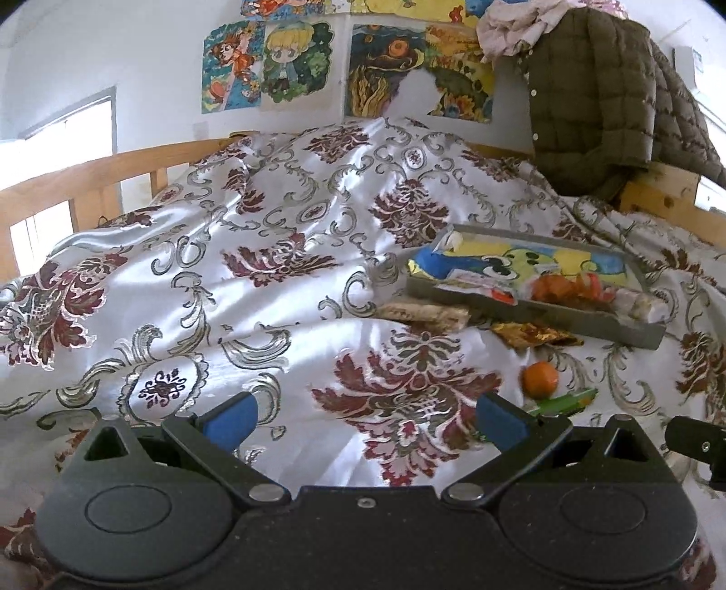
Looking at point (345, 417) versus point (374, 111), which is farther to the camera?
point (374, 111)

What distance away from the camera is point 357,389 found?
0.928 ft

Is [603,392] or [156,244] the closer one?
[603,392]

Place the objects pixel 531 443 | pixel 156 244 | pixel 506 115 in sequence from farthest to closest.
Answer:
pixel 506 115
pixel 156 244
pixel 531 443

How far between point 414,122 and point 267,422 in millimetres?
885

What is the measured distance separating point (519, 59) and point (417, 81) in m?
0.37

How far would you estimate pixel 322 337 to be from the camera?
30.2 centimetres

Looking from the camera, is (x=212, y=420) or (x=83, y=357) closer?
(x=212, y=420)

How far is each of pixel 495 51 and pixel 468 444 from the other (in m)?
1.15

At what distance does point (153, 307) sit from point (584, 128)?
99.1 cm

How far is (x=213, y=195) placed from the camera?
0.58 m

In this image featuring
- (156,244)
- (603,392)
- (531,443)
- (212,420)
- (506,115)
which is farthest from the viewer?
(506,115)

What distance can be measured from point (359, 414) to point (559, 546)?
21.4 cm

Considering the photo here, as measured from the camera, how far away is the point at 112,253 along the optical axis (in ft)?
1.02

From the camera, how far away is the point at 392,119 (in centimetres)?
82.0

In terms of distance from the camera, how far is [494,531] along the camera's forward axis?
0.05 m

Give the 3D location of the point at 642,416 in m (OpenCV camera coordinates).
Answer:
(0.269, 0.101, 0.238)

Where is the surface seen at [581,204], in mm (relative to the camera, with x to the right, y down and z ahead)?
(509, -256, 659)

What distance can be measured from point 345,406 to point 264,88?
1.21 metres

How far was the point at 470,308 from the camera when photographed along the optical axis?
39.1cm

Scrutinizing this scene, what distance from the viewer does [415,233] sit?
0.62 m

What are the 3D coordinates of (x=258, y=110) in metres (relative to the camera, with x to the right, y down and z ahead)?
(-0.396, -0.740, 1.038)

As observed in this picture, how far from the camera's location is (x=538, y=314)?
366mm
